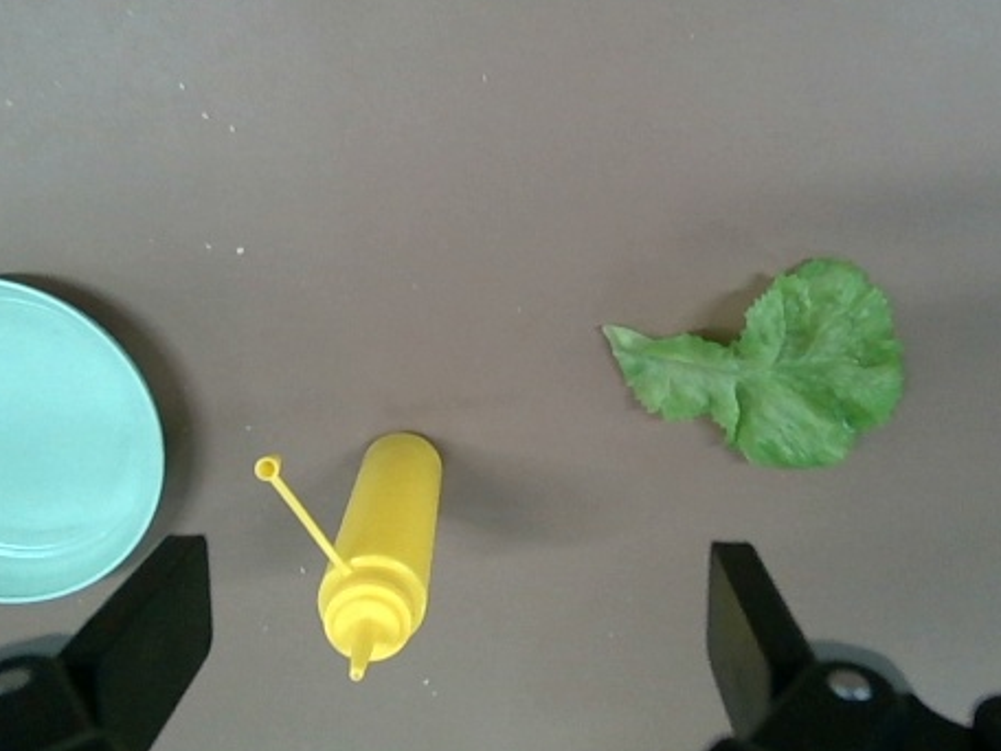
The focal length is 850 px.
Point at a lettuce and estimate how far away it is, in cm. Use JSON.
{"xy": [782, 365], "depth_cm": 48.0}
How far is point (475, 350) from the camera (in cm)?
49.0
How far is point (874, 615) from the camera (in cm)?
52.2
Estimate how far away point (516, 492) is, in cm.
50.9
